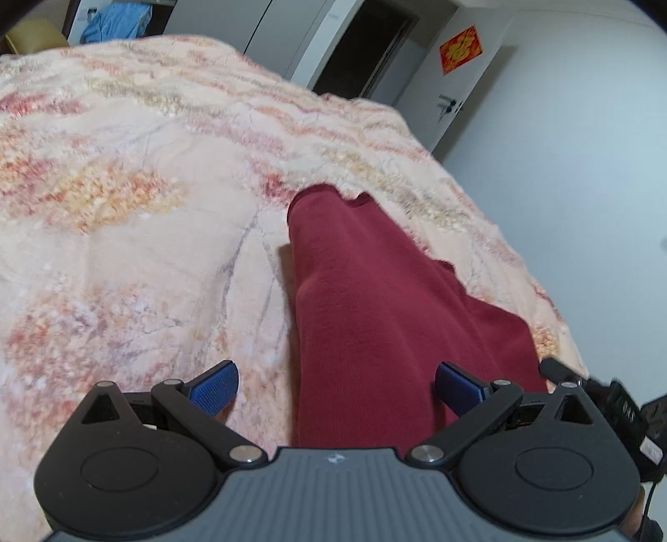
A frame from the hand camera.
Prompt: Estimate the distance between the camera and point (180, 138).
(A) 0.33 metres
(B) 0.66 metres
(C) 0.47 metres
Response: A

Prompt: Quick sanity check: point (251, 293) more than 0.1 metres out from the camera?
(A) Yes
(B) No
Response: A

Prompt: Depth estimate for point (276, 61), please.
(A) 4.42 metres
(B) 2.11 metres
(C) 1.01 metres
Response: B

Prompt: Find the distance between point (481, 119) and the camera.
(A) 2.07 metres
(B) 0.74 metres
(C) 1.24 metres
Response: A

